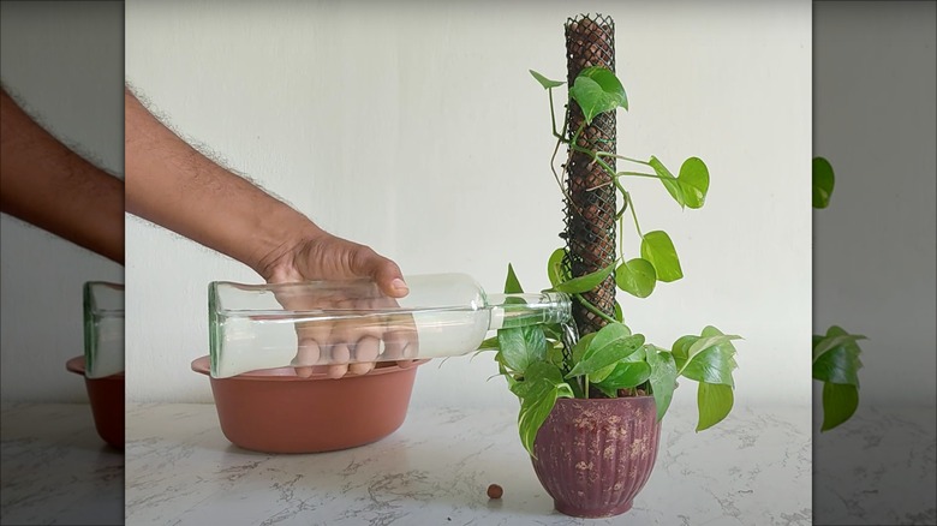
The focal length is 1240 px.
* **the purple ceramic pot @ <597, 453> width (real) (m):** 0.11
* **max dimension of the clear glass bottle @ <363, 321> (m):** 0.29
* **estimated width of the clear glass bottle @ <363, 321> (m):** 0.06
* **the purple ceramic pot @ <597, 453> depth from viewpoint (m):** 0.95
